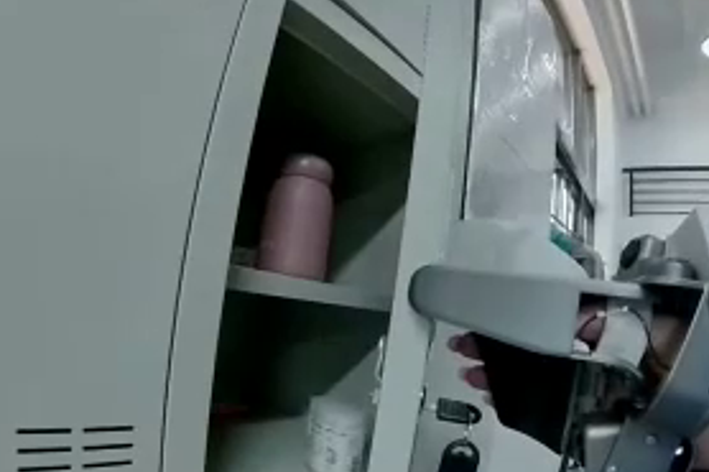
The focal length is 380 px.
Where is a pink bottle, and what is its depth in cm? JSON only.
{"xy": [297, 225], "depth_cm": 39.3}
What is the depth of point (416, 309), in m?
0.189
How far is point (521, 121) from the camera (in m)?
0.677
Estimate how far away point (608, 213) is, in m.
4.836
